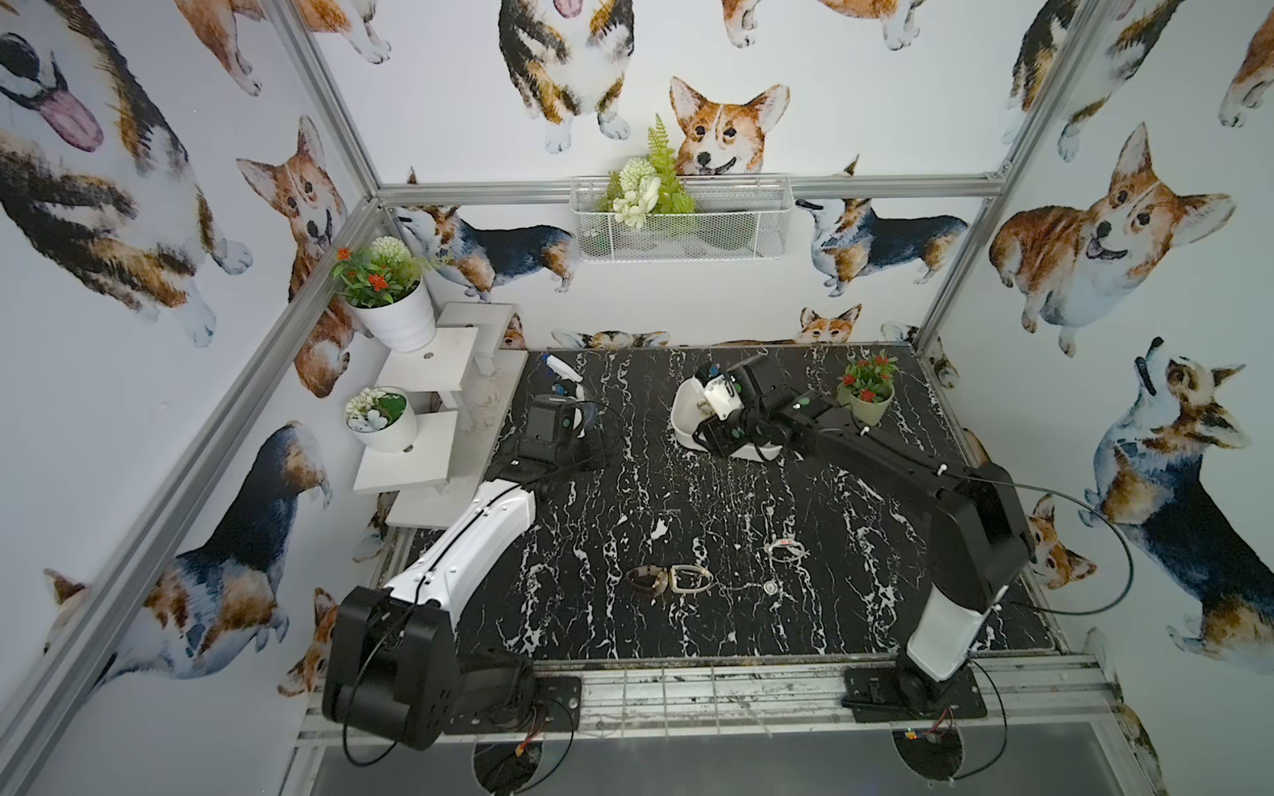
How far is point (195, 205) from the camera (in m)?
0.584
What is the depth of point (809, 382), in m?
1.178
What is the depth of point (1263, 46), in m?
0.562
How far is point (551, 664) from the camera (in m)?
0.802
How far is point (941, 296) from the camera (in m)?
1.155
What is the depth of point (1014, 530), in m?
0.497
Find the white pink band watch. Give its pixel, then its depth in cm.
(780, 550), 91.0 cm
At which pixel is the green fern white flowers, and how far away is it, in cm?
(641, 188), 80.9 cm
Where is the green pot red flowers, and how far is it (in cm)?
(866, 387), 100.9 cm
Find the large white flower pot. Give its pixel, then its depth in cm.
(385, 282), 82.1 cm
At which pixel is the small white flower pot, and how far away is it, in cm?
(383, 418), 80.9 cm
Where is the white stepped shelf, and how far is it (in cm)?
(432, 481), 82.7 cm
